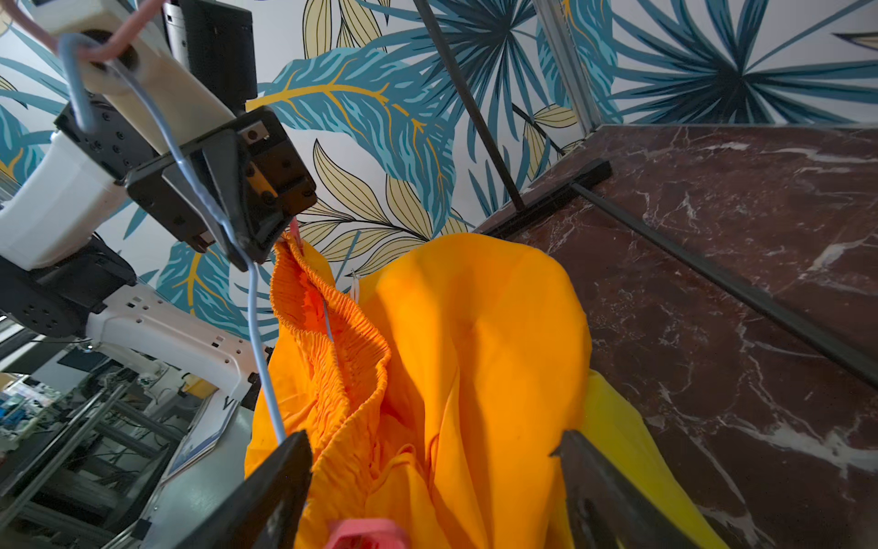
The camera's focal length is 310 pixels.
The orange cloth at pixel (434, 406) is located four inches from the end effector's fingertips.
